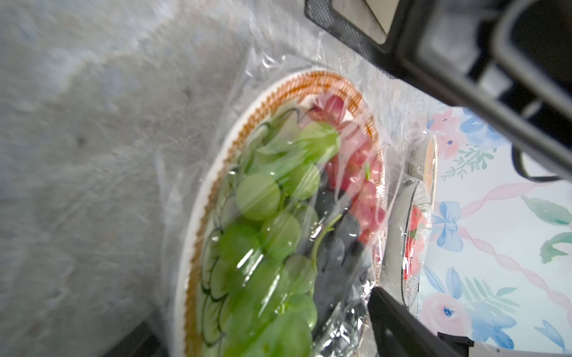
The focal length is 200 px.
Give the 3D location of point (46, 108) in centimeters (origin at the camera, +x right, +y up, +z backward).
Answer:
(-7.3, 2.2, -6.2)

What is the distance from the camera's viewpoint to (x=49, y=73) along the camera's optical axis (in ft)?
0.203

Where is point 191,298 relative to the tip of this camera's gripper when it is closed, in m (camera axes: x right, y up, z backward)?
(-0.028, 0.017, 0.033)

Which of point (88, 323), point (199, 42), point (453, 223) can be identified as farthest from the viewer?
point (453, 223)

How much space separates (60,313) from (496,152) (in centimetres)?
83.6

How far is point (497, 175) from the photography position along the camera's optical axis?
55.5cm

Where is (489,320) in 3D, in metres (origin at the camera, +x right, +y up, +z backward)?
(0.594, -0.371, -0.568)

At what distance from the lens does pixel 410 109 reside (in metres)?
0.431

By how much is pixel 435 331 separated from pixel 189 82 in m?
0.933

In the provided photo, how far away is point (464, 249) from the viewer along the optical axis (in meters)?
0.602

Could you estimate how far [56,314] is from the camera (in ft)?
0.218

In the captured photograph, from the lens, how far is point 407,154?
1.410 ft

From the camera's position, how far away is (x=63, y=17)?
0.063m

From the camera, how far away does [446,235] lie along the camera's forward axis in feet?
2.068

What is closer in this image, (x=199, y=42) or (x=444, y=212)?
(x=199, y=42)

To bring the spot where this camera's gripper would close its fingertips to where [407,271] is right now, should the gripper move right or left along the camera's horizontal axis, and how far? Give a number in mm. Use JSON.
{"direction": "right", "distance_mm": 185}

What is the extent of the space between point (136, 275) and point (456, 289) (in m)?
0.849

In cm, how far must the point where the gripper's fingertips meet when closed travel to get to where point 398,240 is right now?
24.9

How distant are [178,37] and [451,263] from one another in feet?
2.757

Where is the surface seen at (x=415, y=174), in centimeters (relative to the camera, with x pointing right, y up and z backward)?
(26.6, 1.3, -39.7)

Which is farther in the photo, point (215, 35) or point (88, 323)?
point (215, 35)

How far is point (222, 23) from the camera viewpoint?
101 millimetres

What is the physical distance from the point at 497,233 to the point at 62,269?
2.758ft

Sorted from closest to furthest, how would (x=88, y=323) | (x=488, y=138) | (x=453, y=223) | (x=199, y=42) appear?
(x=88, y=323)
(x=199, y=42)
(x=488, y=138)
(x=453, y=223)

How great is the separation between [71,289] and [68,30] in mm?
81

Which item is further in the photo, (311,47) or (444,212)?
(444,212)

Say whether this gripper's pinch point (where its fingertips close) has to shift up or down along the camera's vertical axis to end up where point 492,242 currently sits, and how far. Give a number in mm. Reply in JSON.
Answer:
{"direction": "down", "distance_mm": 109}
